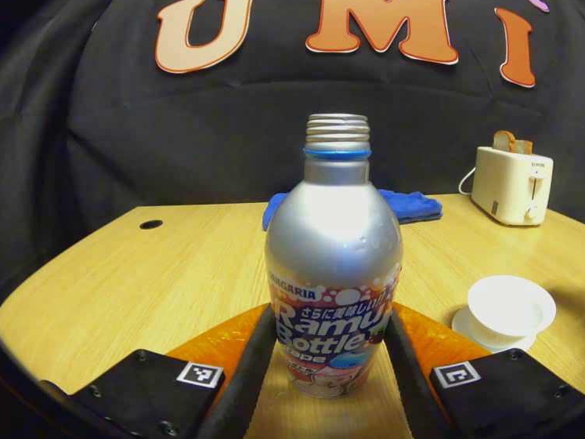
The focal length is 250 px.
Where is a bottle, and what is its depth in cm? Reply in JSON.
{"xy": [333, 239], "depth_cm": 8.4}
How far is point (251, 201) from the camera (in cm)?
56.2
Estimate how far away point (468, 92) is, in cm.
45.4
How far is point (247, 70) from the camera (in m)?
0.428
